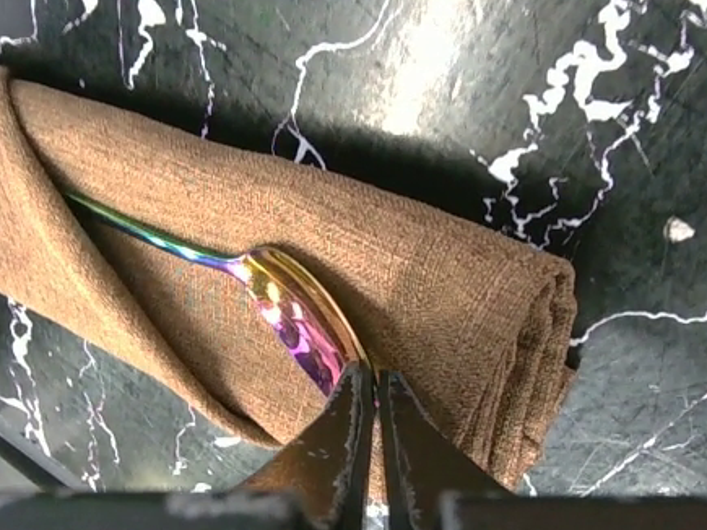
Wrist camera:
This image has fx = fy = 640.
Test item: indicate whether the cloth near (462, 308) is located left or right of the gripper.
right
